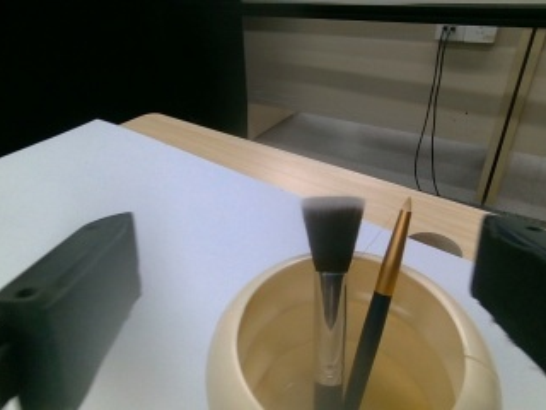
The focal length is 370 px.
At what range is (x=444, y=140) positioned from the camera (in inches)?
54.77

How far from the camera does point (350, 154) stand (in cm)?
176.5

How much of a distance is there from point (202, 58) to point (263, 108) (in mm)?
881

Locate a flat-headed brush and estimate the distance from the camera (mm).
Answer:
(331,231), 147 mm

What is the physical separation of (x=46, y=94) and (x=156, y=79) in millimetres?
308

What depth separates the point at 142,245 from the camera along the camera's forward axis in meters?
0.33

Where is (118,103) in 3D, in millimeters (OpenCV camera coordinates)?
(-419, -276, 1000)

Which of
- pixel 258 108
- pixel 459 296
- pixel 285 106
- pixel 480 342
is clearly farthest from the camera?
pixel 258 108

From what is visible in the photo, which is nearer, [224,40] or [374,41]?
[224,40]

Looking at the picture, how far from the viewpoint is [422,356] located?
15.2cm

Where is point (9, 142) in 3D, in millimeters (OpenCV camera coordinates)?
(-592, -140, 821)

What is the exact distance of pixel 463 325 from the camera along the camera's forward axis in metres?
0.13

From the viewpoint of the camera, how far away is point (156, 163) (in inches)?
18.21

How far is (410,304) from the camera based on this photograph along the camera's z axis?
0.15m

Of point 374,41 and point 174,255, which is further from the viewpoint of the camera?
point 374,41

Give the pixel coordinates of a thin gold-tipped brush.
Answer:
(389,257)

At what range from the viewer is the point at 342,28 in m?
1.40

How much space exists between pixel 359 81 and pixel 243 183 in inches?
47.69
